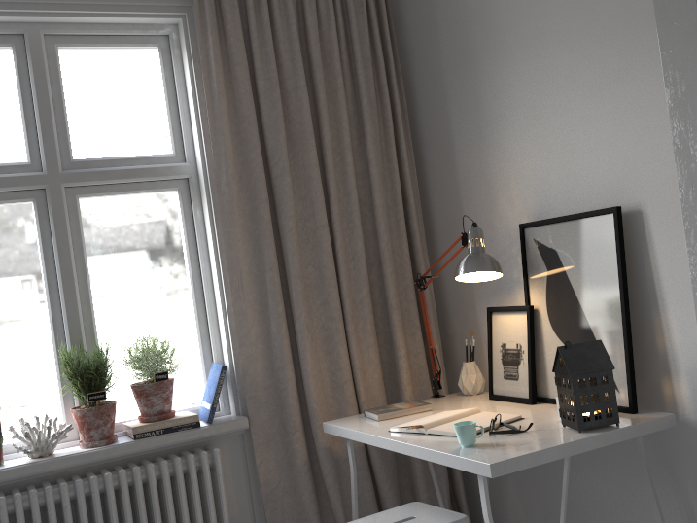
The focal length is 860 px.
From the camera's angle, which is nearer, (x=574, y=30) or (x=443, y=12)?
(x=574, y=30)

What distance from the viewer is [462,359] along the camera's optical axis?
3.50 m

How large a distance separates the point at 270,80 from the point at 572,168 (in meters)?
1.22

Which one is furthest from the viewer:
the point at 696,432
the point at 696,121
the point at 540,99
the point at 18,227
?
the point at 18,227

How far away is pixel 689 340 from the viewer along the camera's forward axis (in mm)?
2381

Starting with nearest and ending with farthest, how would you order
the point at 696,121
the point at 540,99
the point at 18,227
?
the point at 696,121 → the point at 540,99 → the point at 18,227

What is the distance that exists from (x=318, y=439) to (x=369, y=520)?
1.97ft

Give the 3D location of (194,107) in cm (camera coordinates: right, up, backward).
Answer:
(-58, 59, -332)

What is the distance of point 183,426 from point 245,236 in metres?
0.73

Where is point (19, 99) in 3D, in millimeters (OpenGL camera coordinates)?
(-1173, 579, -3164)

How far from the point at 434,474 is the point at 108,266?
1.43 meters

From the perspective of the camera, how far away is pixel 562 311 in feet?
9.11

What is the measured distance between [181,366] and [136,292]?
330 millimetres

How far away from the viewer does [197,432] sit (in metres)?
3.15

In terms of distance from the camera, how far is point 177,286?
337cm

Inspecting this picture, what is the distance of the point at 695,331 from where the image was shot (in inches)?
92.8

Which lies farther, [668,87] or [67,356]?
[67,356]

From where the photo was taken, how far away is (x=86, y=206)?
3251 millimetres

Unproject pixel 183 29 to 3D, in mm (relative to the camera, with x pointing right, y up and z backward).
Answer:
(-626, 880, -3325)

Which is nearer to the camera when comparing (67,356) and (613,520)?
(613,520)

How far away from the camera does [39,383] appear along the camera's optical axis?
10.3ft

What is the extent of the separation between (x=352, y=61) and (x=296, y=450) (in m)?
1.57

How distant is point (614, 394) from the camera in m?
2.36
